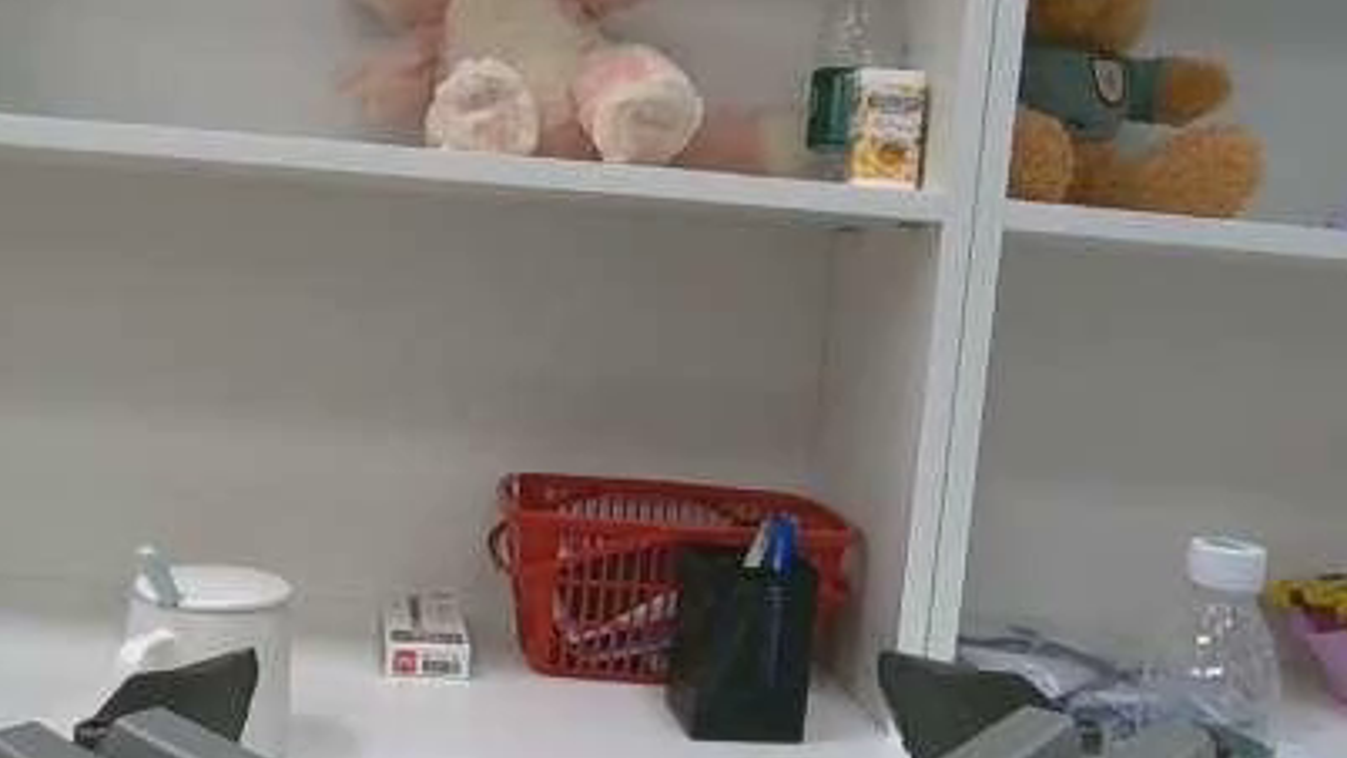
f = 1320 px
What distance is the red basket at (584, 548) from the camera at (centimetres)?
Approximately 87.9 cm.

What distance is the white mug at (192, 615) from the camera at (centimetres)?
Approximately 66.6 cm.

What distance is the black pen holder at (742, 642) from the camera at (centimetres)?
Approximately 80.2 cm.

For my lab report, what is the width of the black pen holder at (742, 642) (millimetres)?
It's about 85 mm across.

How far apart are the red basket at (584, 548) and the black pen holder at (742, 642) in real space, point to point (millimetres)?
Somewhere around 129 mm.

